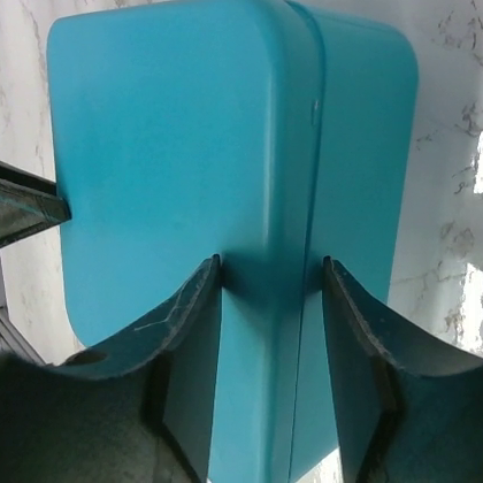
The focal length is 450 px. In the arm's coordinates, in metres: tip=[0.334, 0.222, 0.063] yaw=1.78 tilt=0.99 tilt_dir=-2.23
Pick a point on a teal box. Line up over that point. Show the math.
Teal box: at (231, 125)
Spot straight below the gripper: (273, 270)
Error right in the picture ~ -0.002 m
Error up in the picture ~ 0.047 m
Picture right, in the arm's axes = (cos(yaw), sin(yaw)) = (cos(1.78), sin(1.78)) = (-0.208, 0.978)
Picture up, in the arm's axes = (-sin(yaw), cos(yaw)) = (-0.978, -0.208)
Move = error right * picture right + error up * picture up = -0.002 * (-0.208, 0.978) + 0.047 * (-0.978, -0.208) = (-0.046, -0.012) m
New position = tip + move = (0.334, 0.222) + (-0.046, -0.012) = (0.288, 0.210) m
Length of the move = sqrt((-0.046)**2 + (-0.012)**2) = 0.048 m
Lined up to begin with (within 0.02 m)? 0.048 >= 0.02, so no
